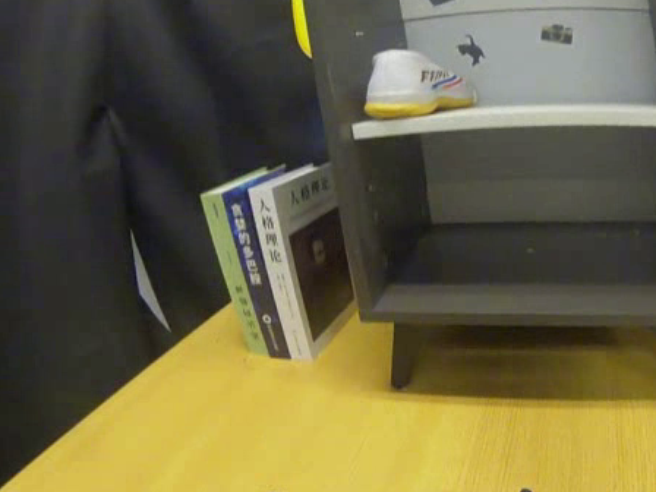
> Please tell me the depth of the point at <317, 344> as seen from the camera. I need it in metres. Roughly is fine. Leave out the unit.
0.62
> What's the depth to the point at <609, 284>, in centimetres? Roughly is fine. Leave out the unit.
43
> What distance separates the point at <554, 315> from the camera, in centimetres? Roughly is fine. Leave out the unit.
40
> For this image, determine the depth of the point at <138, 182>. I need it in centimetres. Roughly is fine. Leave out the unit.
93
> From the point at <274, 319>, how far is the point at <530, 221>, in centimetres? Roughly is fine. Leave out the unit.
39
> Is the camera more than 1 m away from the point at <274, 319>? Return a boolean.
False
